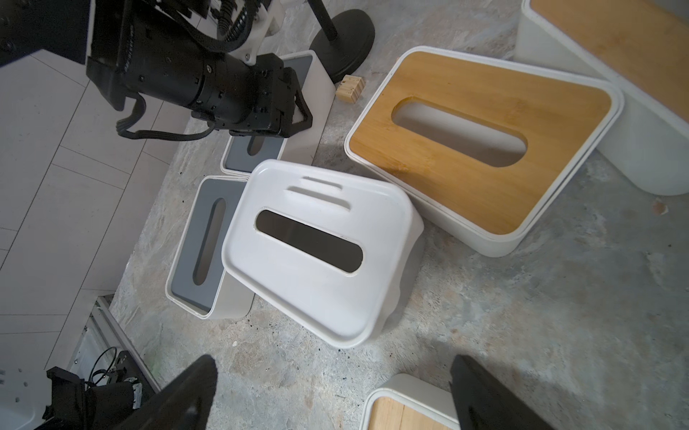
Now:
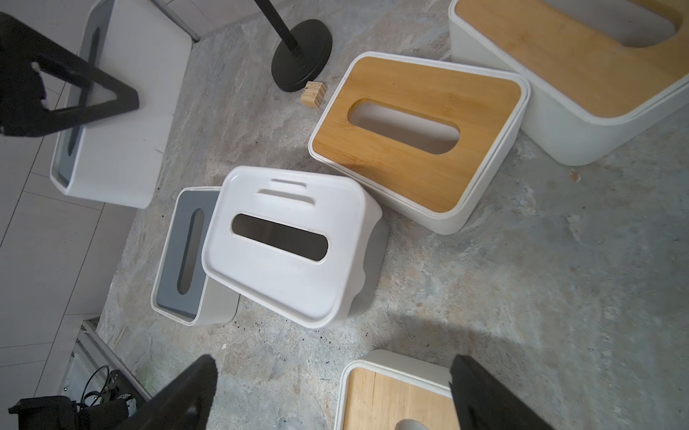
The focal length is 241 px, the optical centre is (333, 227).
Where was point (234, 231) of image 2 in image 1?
[258, 228]
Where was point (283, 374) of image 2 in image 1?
[295, 383]
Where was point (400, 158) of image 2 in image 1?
[450, 167]
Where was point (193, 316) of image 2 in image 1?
[207, 309]
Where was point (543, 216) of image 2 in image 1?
[615, 250]
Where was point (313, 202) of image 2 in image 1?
[349, 207]
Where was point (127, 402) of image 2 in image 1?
[133, 386]
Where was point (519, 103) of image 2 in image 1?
[607, 116]
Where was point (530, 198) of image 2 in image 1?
[600, 227]
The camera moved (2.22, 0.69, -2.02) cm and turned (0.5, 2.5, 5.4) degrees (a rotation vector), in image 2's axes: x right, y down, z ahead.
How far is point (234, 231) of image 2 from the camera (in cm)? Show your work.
Same point in image 1: (258, 228)
Lens distortion: small
Corrected for the turn = (258, 228) rotated by (-0.5, -2.5, -5.4) degrees = (247, 238)
Parallax in x = 247 - 234 = 13 px
Pixels from centre = 247 - 333 = -86 px
Depth = (focal length · move right - pixels from centre · move ahead) / parallax = (241 · 2.22 - (-86) · (-2.02)) / 13 = (535.02 - 173.72) / 13 = 361.3 / 13 = 27.8 cm
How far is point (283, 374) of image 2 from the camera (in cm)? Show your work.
Same point in image 1: (295, 383)
Lens distortion: small, but non-square pixels can throw off triangulation
Depth by eye ≈ 30.3 cm
